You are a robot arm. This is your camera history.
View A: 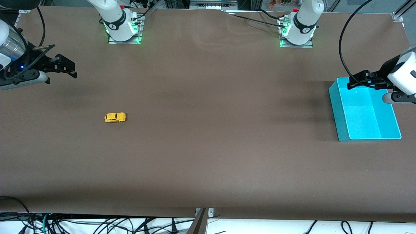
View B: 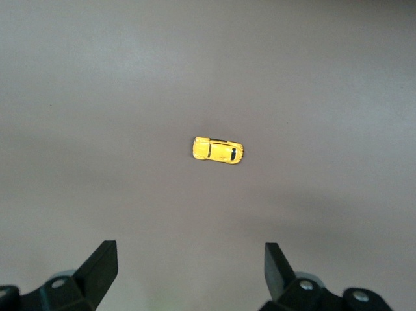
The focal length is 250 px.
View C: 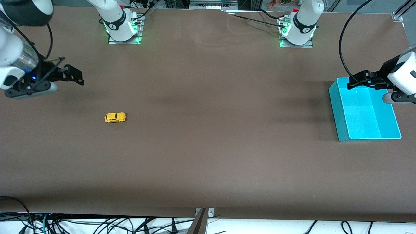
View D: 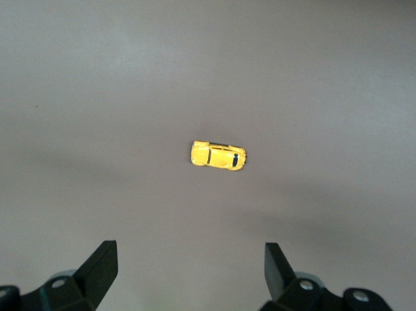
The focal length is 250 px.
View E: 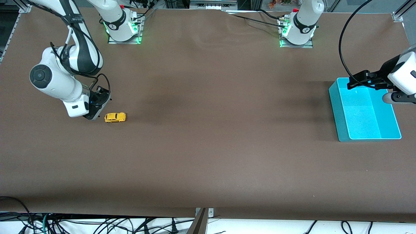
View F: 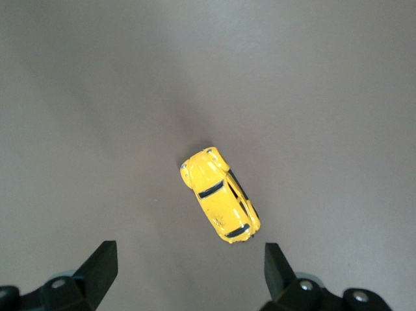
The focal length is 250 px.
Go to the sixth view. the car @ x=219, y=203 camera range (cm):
24.2
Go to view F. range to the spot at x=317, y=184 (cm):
26.2
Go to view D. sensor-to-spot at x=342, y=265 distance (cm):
52.7
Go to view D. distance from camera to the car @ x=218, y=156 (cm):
46.9
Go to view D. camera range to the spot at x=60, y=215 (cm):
55.8
